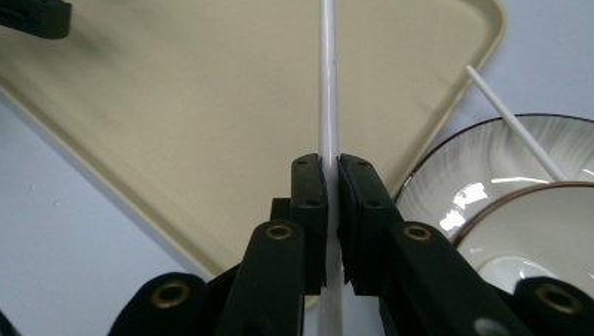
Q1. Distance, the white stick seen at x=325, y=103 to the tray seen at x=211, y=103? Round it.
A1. approx. 18 cm

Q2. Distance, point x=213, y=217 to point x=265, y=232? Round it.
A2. approx. 19 cm

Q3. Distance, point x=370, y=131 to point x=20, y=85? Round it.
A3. approx. 30 cm

